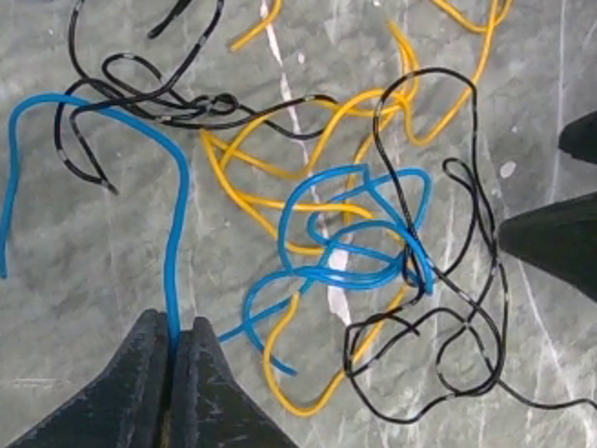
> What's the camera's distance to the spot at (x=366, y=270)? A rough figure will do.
272 mm.
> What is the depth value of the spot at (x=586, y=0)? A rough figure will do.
325 mm.
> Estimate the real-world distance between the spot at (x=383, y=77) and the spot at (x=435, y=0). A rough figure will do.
37 mm.
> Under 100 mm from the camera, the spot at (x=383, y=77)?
Nope.
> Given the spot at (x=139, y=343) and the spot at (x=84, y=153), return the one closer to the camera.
The spot at (x=139, y=343).
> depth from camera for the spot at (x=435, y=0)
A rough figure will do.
285 mm.
